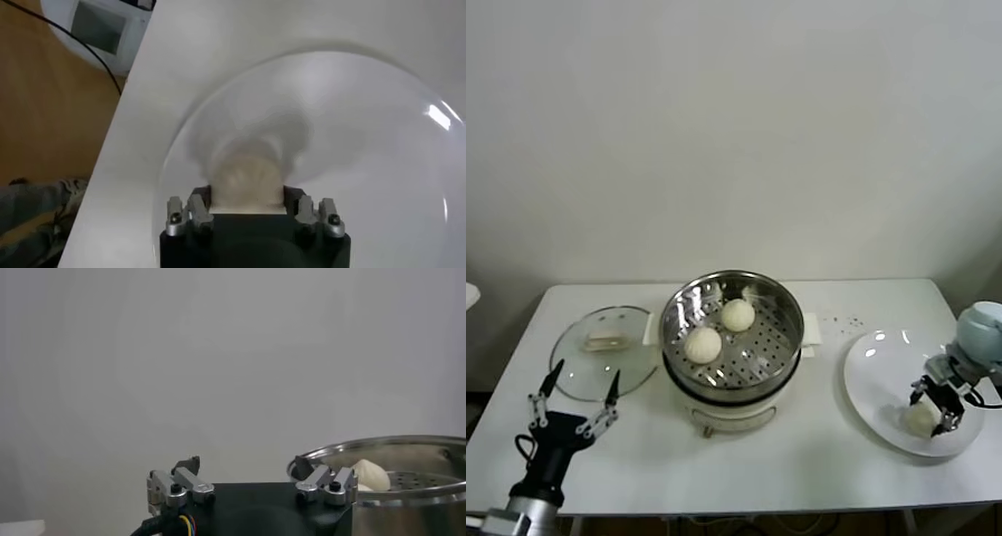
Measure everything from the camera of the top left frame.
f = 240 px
- the surface at (421, 60) vs the surface at (42, 253) farther: The surface at (42, 253).
- distance from camera to the plate near (363, 146): 237 millimetres.
- farther from camera (the surface at (50, 73) vs the surface at (417, 229)): The surface at (50, 73).
- the surface at (189, 138) camera range: 221 millimetres.
- range to the surface at (302, 148): 239 millimetres.
- est. distance the plate near (363, 146) to the surface at (189, 138): 169 millimetres.
